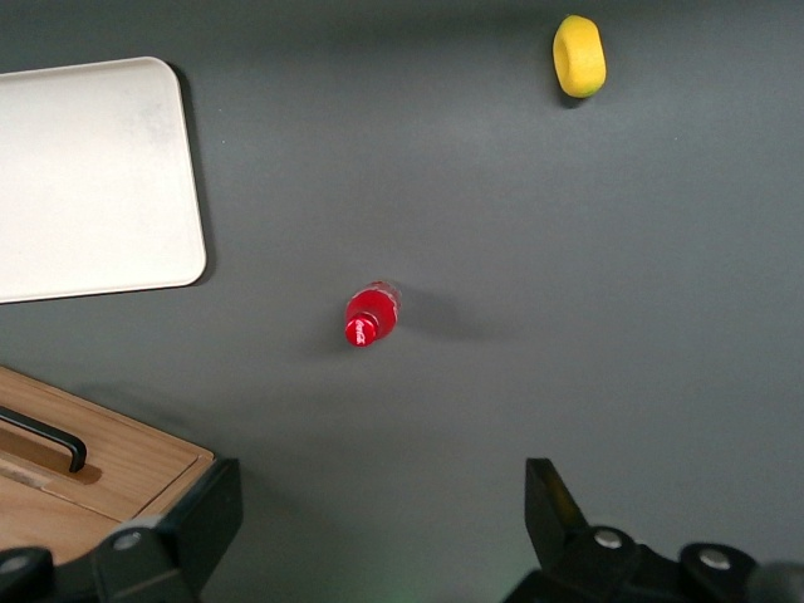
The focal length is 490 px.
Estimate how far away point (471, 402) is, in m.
0.616
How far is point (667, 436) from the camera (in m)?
0.614
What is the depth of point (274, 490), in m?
0.644
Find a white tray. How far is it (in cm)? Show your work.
Position in the image: (98, 204)
Edge pixels: (82, 66), (104, 292)
Apparent span = √((104 - 82)² + (292 - 66)²) = 227 px
True span ≈ 27.3 cm
Depth = focal length × true span / apparent span = 490 × 27.3 / 227 = 58.9 cm
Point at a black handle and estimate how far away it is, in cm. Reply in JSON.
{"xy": [48, 432], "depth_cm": 51.2}
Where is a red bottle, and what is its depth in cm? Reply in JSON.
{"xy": [372, 310], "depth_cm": 44.1}
